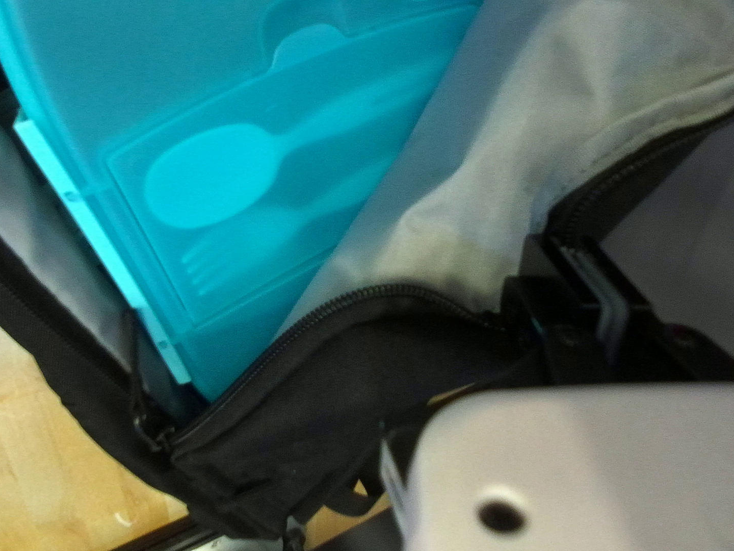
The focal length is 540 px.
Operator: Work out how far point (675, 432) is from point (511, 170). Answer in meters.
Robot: Just about 0.108 metres.
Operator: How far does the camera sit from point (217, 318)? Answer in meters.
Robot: Point (217, 318) sits about 0.228 metres away.
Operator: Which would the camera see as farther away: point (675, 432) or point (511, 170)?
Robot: Farther: point (511, 170)
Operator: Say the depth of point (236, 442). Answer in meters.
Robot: 0.186 metres from the camera.
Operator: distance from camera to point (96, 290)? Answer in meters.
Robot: 0.195 metres.
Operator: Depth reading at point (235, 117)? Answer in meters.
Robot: That's 0.190 metres.
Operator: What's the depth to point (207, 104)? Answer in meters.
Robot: I'd estimate 0.182 metres.
